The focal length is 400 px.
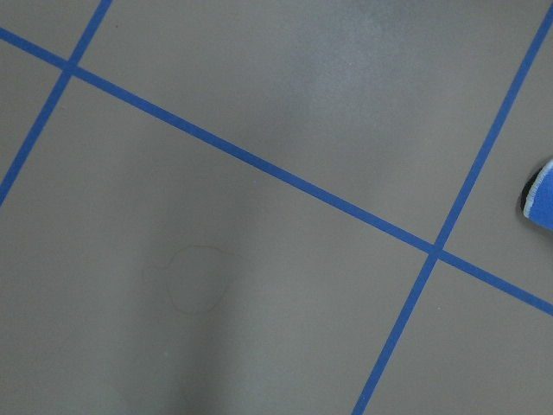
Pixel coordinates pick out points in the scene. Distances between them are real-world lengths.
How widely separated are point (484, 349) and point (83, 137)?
445 mm

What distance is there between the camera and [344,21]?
1.304ft

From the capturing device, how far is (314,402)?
1.273 ft

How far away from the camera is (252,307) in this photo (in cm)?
38.8

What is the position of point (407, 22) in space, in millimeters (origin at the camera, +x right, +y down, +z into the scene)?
(130, -185, 400)

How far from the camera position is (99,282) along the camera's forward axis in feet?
1.256

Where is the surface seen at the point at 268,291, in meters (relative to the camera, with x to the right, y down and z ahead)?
(-0.009, 0.083, 0.389)

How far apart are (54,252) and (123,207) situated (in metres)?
0.077

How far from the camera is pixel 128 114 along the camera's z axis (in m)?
0.387

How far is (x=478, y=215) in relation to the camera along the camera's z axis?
1.307 ft

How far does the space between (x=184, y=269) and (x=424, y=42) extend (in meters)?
0.327

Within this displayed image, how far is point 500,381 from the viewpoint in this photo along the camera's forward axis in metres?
0.396

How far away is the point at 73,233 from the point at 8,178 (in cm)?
8.1

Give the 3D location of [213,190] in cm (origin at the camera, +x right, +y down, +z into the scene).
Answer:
(-6.2, -1.5, 38.9)

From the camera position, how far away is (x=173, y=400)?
15.08 inches

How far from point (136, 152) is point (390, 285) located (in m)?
0.279

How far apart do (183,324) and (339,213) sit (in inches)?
7.28

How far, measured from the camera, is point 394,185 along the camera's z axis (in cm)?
39.6
